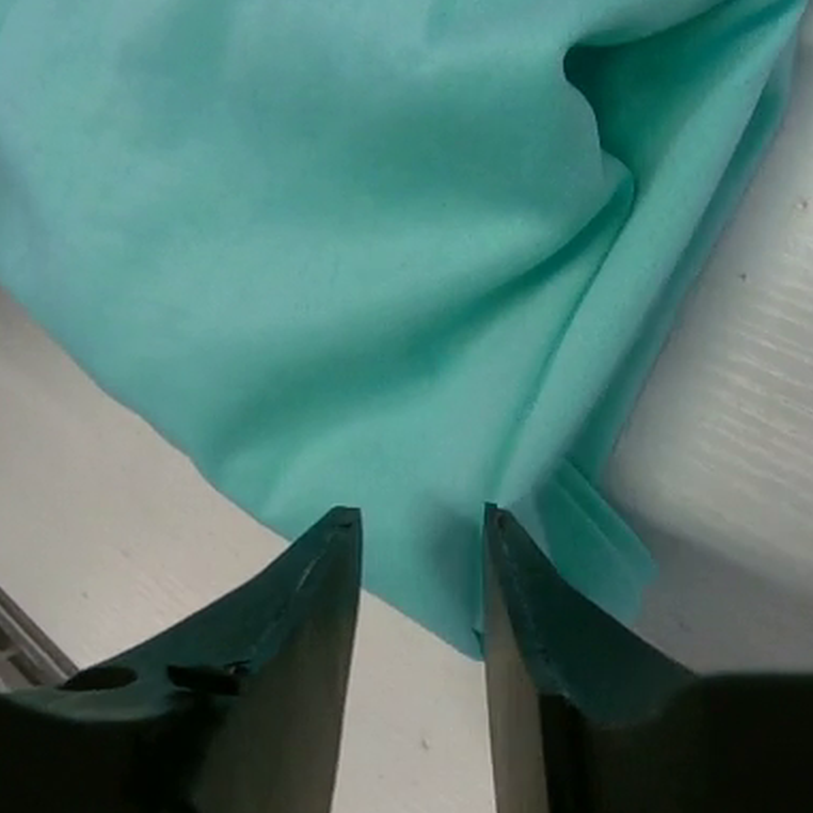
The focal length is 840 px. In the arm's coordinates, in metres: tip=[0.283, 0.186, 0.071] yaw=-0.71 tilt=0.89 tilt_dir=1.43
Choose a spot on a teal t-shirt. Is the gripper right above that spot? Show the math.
Teal t-shirt: pixel (306, 210)
Going straight down, the gripper lands at: (484, 503)
Gap right in the image ~ -0.042 m
Gap up in the image ~ 0.059 m
Image right, in the arm's axes = (cos(yaw), sin(yaw)) = (cos(-0.71), sin(-0.71)) = (0.758, -0.652)
Image up, in the arm's axes = (-sin(yaw), cos(yaw)) = (0.652, 0.758)
Move = gap right * image right + gap up * image up = -0.042 * (0.758, -0.652) + 0.059 * (0.652, 0.758) = (0.007, 0.072) m
New position = tip + move = (0.283, 0.186) + (0.007, 0.072) = (0.290, 0.258) m
Distance to move = sqrt(0.007**2 + 0.072**2) = 0.072 m
Lined up (within 0.02 m)? 0.072 >= 0.02, so no
